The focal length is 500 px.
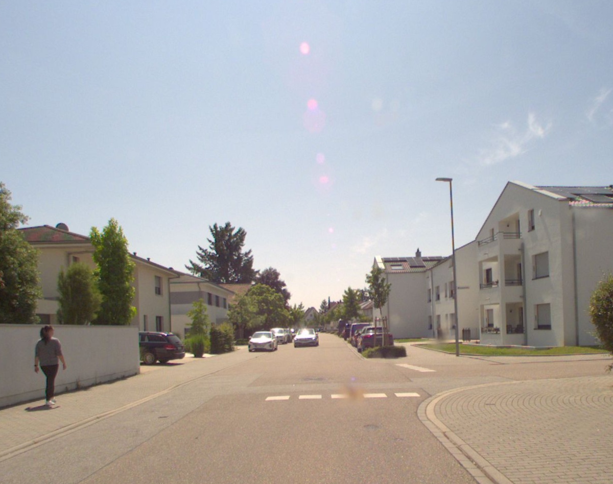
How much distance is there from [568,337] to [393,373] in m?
15.2

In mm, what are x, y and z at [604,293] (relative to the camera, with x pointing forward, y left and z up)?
(10262, -6484, -1074)

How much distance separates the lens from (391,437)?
638cm

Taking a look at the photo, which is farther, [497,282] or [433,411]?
[497,282]

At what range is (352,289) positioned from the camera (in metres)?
49.2

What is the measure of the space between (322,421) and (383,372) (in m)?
7.49

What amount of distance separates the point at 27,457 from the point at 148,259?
106 ft

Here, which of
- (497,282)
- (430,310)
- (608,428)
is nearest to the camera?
(608,428)

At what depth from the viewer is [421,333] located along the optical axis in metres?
53.3

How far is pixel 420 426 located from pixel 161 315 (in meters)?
32.0

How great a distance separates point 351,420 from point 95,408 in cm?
600

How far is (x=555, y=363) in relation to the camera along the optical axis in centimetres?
1616

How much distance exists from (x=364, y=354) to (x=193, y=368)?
859 cm

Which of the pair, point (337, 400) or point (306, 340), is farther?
point (306, 340)

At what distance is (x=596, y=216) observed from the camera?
2567cm

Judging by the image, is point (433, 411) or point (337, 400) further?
point (337, 400)

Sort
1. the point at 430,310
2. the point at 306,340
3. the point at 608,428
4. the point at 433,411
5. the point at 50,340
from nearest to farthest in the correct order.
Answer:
the point at 608,428 < the point at 433,411 < the point at 50,340 < the point at 306,340 < the point at 430,310

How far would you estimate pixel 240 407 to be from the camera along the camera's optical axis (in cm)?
929

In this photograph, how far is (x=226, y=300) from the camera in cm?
6227

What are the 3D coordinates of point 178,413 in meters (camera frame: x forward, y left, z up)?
(9.15, 2.41, -3.21)

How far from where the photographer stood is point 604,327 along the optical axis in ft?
33.8

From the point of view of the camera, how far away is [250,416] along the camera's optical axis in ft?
27.1

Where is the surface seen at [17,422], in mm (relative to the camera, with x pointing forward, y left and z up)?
(8940, 5187, -3234)
